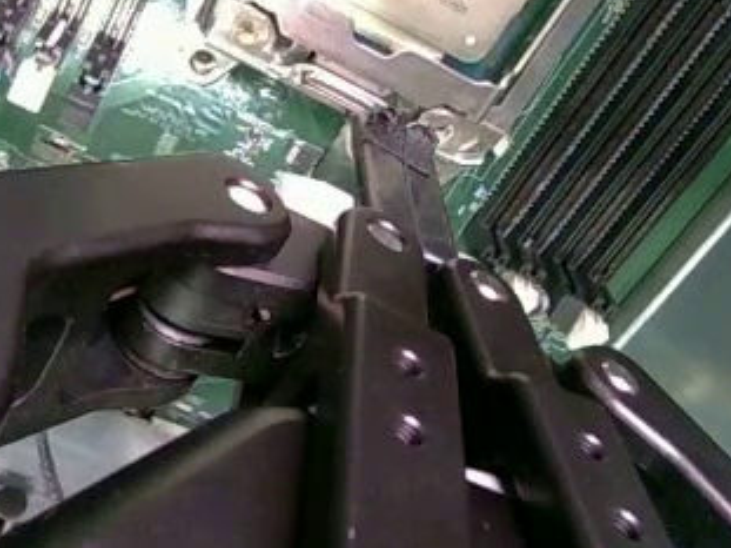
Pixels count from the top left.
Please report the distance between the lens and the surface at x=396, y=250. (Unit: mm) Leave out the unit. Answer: 121
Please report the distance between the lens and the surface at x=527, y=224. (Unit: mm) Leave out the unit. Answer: 217
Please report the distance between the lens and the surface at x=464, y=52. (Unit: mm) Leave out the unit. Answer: 189
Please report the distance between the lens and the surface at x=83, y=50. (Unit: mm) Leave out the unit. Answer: 184
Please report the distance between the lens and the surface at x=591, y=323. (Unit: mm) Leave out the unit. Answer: 219
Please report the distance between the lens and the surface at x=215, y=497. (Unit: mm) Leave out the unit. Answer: 76
